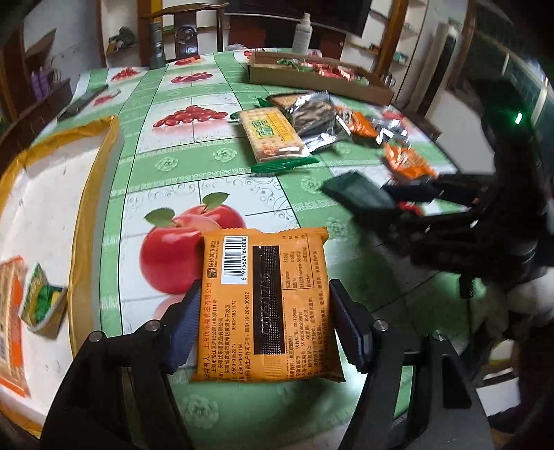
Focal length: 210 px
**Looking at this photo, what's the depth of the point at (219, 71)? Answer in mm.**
381

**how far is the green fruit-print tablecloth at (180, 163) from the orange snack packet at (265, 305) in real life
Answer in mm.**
152

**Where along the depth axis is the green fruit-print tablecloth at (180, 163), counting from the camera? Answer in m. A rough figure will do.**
0.18

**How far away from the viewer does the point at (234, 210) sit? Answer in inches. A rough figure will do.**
6

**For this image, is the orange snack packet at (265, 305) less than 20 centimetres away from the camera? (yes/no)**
yes

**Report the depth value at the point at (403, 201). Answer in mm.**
168

